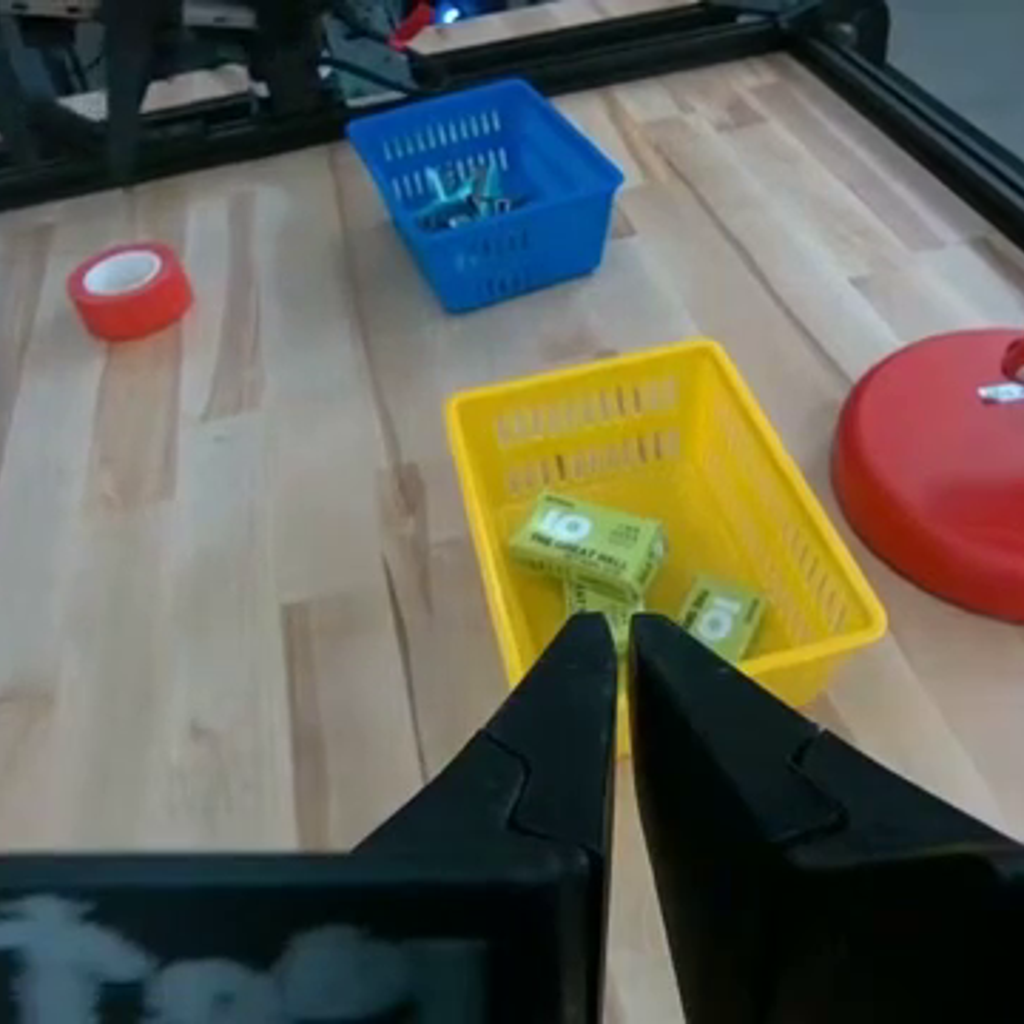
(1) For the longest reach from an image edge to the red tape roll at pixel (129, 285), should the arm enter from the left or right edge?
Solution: Right
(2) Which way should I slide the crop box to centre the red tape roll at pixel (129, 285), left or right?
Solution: Left
